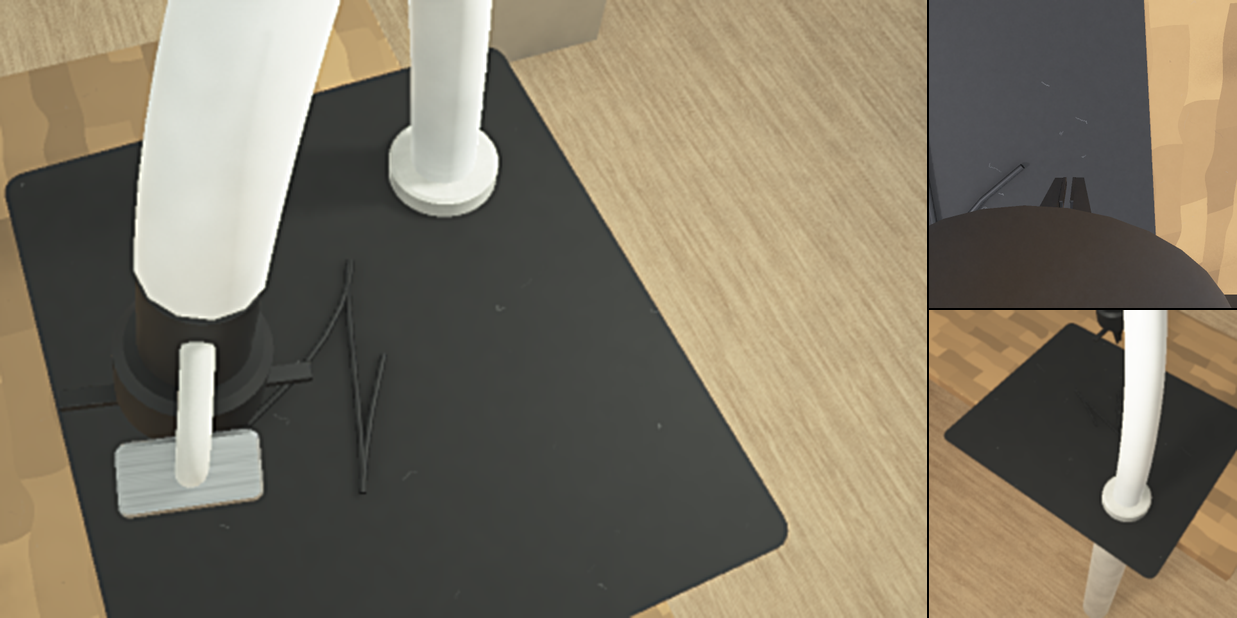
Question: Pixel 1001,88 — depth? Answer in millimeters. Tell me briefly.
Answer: Depth: 191 mm.

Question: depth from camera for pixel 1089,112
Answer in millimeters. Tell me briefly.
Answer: Roughly 213 mm from the viewpoint.

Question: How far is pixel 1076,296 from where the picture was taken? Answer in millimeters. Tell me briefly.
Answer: About 25 mm.

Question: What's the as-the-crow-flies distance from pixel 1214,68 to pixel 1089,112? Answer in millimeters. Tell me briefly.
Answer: Somewhere around 116 mm.

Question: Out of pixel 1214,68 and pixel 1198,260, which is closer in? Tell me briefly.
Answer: The closer one is pixel 1214,68.

